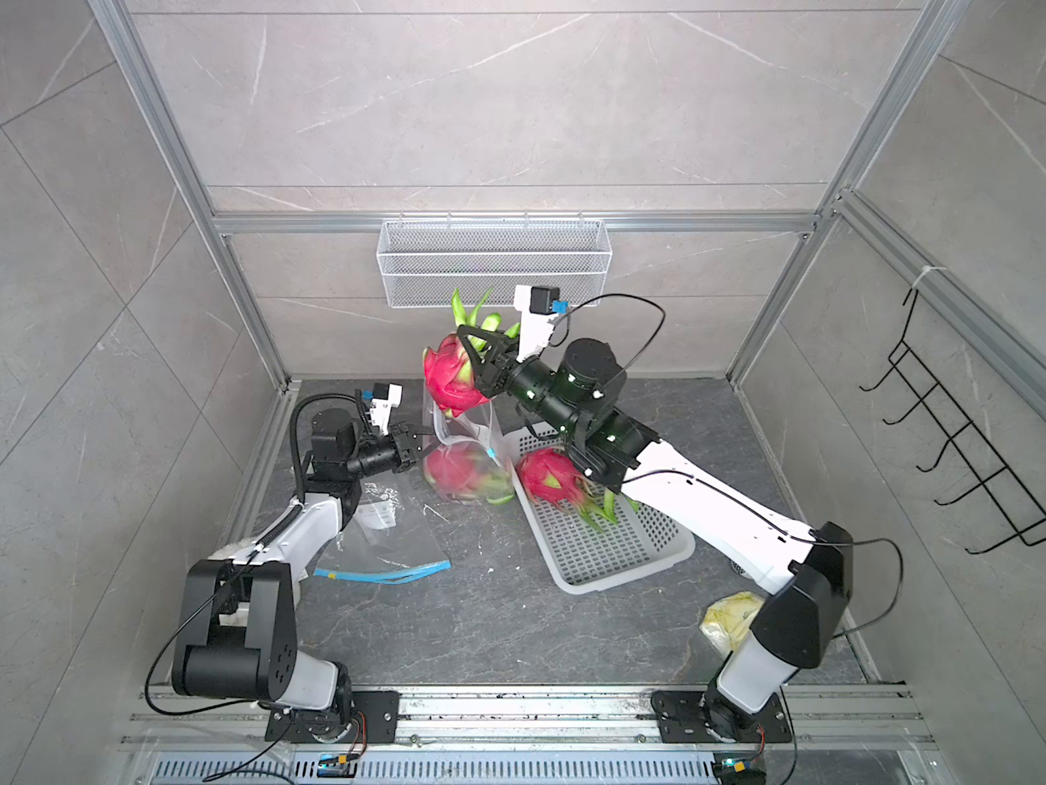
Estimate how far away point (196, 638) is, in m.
0.44
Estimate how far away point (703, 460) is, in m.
1.07
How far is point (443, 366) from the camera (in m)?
0.67
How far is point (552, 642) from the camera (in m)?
0.83
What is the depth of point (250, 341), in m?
1.13
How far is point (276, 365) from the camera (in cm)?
121.5
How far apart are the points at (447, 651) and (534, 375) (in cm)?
52.7
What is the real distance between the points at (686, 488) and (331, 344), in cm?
94.6
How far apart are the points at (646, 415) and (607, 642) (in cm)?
54.6
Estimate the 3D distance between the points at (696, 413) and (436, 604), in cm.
75.7
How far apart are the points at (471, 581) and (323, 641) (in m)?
0.28
